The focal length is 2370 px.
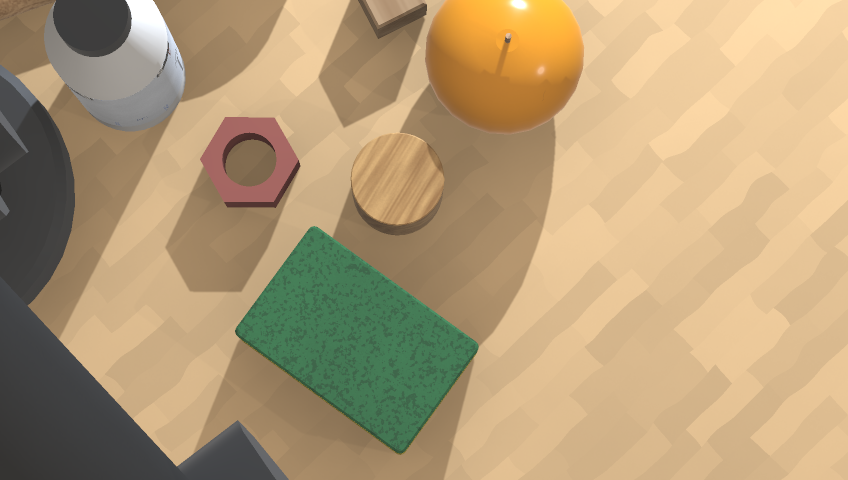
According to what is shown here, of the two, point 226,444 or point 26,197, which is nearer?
point 226,444

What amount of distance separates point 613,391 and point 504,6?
0.183 m

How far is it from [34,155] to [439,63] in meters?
0.184

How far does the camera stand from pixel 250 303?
1.078 m

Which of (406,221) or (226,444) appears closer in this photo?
(226,444)

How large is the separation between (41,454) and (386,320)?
47.8 cm

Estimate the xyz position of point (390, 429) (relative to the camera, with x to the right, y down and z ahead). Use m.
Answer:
(-0.015, 0.083, 1.037)

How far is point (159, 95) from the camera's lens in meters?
1.038

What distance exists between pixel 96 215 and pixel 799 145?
32.3cm

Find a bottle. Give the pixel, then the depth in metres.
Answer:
[116,60], 0.970 metres

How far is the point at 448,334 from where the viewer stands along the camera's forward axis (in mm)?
1042

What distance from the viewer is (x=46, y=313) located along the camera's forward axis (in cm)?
107.7

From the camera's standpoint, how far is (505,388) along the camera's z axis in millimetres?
1075

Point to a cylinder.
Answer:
[397, 183]

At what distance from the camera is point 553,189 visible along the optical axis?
1085mm

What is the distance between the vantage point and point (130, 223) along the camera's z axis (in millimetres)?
1082

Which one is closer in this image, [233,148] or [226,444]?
[226,444]

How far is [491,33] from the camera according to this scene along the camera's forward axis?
40.44 inches

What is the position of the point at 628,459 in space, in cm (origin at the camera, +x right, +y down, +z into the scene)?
(9.2, 9.9, 107.2)
